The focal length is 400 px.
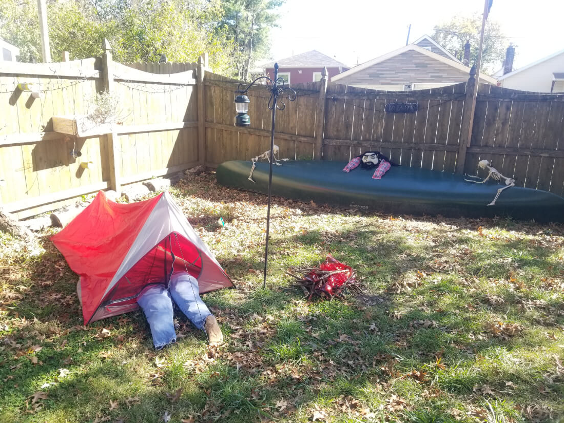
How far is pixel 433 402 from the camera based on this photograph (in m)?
2.84

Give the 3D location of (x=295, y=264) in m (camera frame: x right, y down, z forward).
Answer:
(0.17, 0.67, 5.04)

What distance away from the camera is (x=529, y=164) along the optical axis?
7.32 meters

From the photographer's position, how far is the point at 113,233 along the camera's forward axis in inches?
177

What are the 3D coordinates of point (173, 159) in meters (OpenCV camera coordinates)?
(-2.45, -1.18, 9.10)

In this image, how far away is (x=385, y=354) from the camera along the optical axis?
11.1ft

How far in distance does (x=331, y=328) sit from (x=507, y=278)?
233 centimetres

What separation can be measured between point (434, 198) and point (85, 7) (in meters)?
25.4

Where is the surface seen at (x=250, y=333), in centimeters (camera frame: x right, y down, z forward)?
(-29, 112, 369)

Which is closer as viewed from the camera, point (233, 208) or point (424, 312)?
point (424, 312)

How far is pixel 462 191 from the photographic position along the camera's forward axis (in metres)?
6.87

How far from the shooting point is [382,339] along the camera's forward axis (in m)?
3.61

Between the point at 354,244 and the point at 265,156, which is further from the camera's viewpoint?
the point at 265,156

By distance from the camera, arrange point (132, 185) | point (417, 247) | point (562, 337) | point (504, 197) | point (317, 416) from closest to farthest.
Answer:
point (317, 416)
point (562, 337)
point (417, 247)
point (504, 197)
point (132, 185)

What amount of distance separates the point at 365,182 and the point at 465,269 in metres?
2.92

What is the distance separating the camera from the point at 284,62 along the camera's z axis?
29.6 m

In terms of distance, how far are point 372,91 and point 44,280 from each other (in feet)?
21.4

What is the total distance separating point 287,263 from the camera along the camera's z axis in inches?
201

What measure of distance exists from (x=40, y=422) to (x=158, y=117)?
6691 millimetres

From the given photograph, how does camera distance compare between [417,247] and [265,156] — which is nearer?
[417,247]

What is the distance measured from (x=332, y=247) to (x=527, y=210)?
352 cm

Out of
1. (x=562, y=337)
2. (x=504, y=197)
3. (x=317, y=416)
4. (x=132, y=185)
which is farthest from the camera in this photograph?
(x=132, y=185)

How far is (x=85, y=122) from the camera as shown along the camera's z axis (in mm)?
6076
